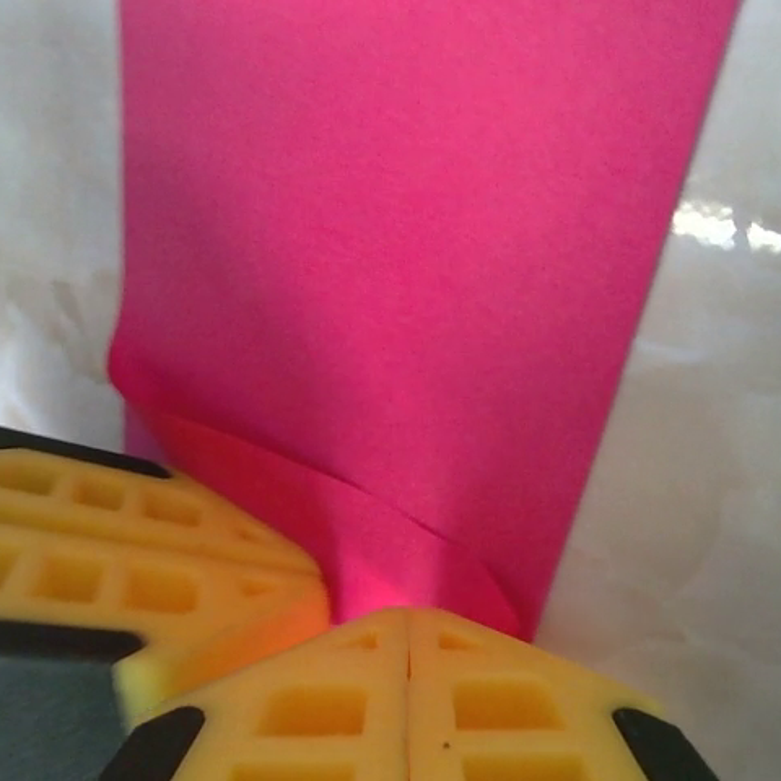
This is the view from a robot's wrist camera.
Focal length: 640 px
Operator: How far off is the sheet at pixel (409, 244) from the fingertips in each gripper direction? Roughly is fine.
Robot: 0 centimeters left, then 5 centimeters up, then 2 centimeters forward
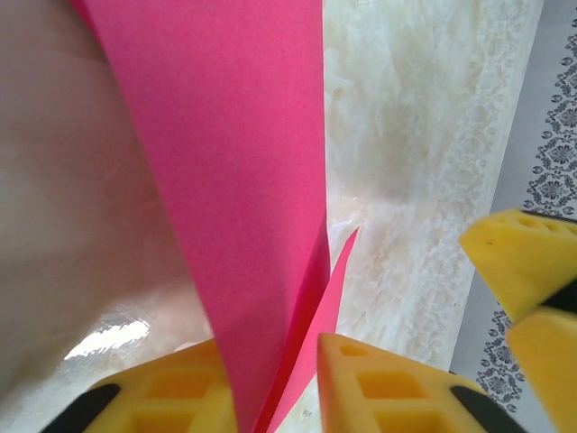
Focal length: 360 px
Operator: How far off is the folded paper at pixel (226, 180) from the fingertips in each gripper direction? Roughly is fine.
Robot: 2 centimeters left, then 4 centimeters up, then 2 centimeters forward
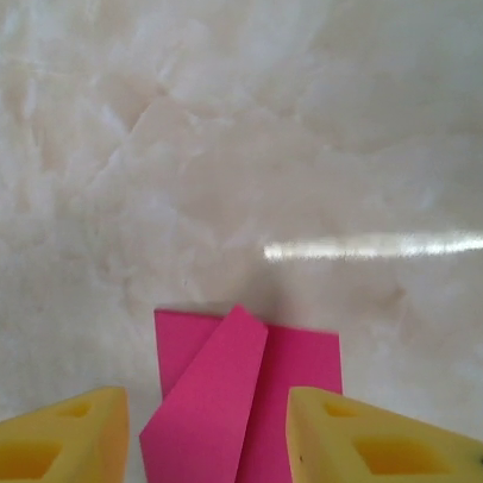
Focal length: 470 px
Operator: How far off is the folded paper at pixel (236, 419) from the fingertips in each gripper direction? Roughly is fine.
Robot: 1 centimeter right, then 8 centimeters down, then 7 centimeters forward
